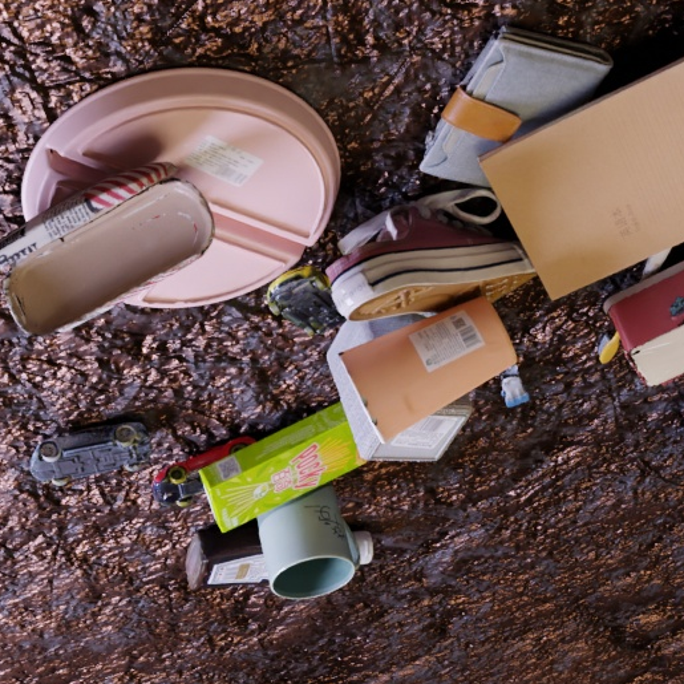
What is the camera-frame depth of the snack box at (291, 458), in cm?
114.1
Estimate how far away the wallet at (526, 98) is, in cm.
89.1
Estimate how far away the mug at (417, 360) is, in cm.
93.8
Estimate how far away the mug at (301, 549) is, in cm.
120.5
